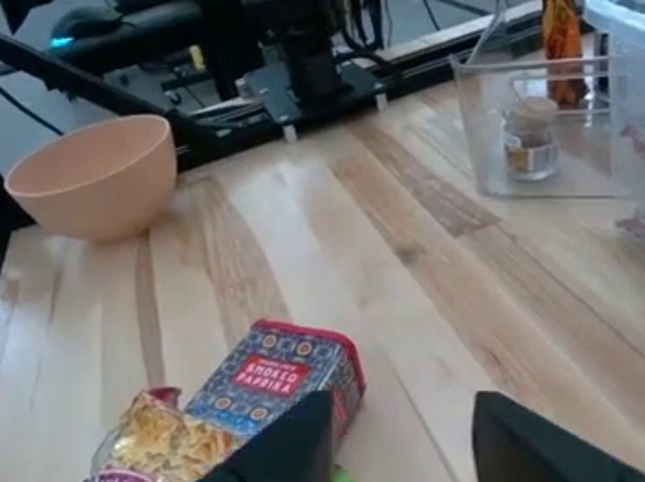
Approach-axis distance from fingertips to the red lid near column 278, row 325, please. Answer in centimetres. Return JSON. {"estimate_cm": 21.3}
